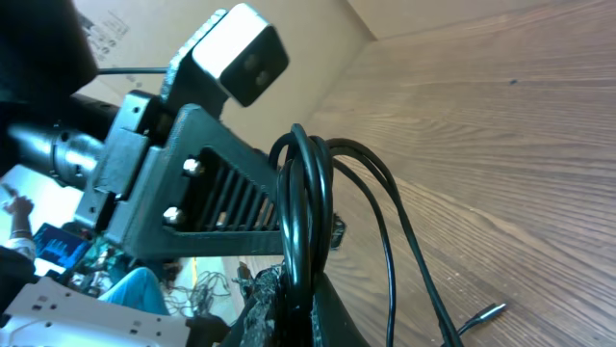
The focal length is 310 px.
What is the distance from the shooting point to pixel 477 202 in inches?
15.99

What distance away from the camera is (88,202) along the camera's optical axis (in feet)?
0.410

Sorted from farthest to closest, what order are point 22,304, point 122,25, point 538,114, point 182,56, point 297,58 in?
1. point 297,58
2. point 122,25
3. point 538,114
4. point 22,304
5. point 182,56

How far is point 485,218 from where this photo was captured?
38.7 cm

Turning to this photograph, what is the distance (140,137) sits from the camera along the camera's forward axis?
0.426ft

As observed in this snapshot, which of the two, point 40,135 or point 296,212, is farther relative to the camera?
point 40,135

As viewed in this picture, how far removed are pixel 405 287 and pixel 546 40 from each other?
0.432m

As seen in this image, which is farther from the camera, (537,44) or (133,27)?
(133,27)

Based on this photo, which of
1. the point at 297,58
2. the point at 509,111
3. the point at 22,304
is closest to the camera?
the point at 22,304

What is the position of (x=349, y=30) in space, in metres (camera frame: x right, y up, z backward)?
(0.140, 0.446, -0.982)

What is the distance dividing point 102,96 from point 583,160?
3.140 ft

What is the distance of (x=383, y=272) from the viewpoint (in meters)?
0.453

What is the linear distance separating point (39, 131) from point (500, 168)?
0.469 meters

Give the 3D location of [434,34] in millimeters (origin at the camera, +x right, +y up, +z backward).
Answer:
(303, 323, -729)

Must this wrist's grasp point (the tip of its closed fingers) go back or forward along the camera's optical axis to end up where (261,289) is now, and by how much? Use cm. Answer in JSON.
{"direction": "back", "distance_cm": 1.7}

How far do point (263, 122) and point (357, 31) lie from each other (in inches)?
16.52

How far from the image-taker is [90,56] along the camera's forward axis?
0.169 metres

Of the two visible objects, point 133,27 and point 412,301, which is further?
point 133,27

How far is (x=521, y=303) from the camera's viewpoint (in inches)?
12.18

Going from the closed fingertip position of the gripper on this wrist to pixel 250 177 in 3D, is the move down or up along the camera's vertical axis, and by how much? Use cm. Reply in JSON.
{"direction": "up", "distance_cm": 3.2}

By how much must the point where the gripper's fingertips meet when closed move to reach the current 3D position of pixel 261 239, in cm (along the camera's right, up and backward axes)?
(-1.8, 0.6, -3.7)

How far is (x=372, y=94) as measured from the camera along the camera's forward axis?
2.577 feet

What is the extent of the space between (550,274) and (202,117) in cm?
35.7

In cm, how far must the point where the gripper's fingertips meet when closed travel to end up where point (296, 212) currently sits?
2.4

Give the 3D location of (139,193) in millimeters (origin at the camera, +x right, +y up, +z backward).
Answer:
(-66, -8, -123)

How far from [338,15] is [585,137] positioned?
778 mm

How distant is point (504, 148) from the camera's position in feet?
1.385
